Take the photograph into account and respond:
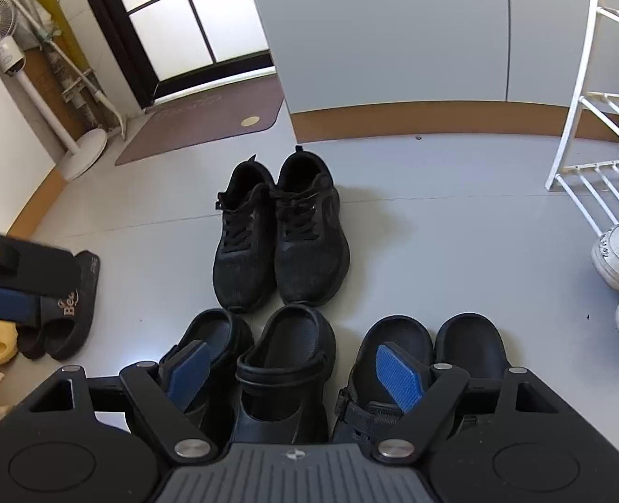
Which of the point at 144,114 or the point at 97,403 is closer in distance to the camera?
the point at 97,403

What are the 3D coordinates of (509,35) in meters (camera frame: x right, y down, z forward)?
(0.403, -0.435, 0.503)

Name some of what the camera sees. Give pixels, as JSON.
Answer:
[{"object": "standing fan", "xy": [7, 53]}]

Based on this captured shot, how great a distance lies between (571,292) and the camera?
0.424 m

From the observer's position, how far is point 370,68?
628 mm

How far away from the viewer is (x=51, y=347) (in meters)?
0.533

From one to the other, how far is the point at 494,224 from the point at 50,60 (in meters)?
1.578

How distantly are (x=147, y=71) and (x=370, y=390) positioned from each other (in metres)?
1.375

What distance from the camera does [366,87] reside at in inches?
26.16

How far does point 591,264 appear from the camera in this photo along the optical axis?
442 mm

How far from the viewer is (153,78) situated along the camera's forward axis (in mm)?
1172

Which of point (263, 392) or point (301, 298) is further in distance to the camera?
point (301, 298)

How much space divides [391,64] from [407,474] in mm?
717

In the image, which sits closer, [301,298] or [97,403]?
[97,403]

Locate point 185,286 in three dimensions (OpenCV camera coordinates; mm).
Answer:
(-225, 63, 595)

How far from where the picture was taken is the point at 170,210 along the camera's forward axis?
759 millimetres

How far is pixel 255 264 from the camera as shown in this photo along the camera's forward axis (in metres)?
0.518

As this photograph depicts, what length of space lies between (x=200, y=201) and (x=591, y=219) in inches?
31.40
